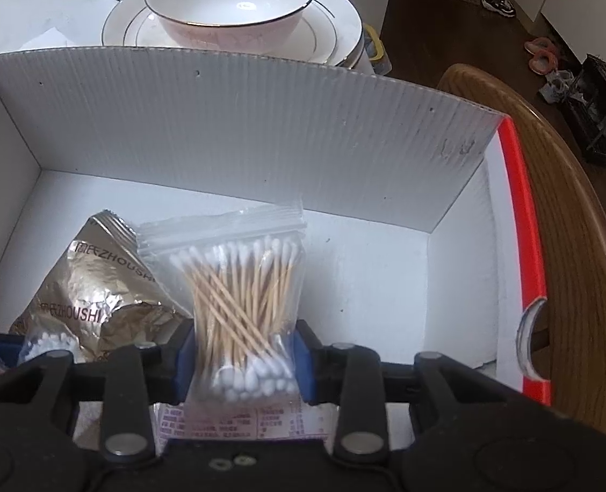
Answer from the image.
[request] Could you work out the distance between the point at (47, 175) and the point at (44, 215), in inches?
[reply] Somewhere around 1.3in.
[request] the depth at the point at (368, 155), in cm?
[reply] 19.9cm or so.
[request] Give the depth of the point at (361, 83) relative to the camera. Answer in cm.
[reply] Roughly 16.2cm.
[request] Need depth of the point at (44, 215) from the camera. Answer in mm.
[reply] Around 225mm.
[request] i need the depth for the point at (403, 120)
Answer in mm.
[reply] The camera is 176mm from the point at (403, 120).
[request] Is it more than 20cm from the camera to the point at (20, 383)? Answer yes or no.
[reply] no
